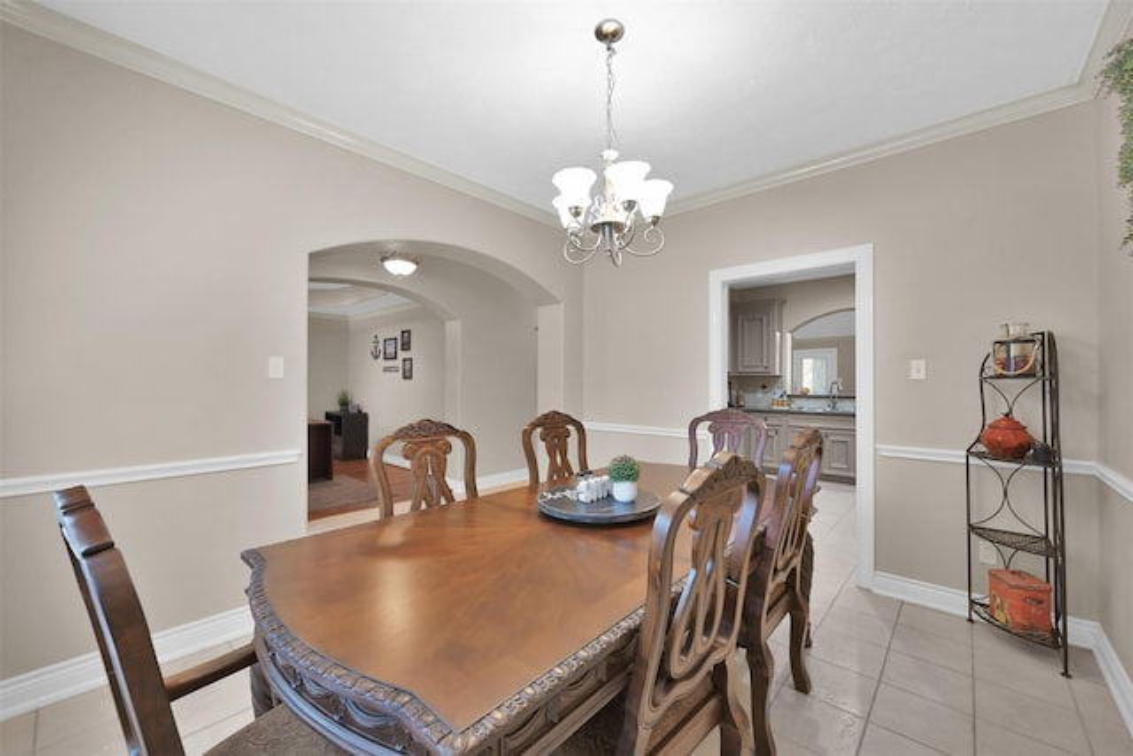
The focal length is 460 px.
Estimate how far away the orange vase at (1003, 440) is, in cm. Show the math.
Endpoints: (987, 424), (1026, 455)
Physical size ≈ 23.7 cm
Size in pixels = √((1026 − 987)² + (455 − 424)²) = 50 px
Distance = focal length × physical size / size in pixels = 460 × 23.7 / 50 = 218.0 cm
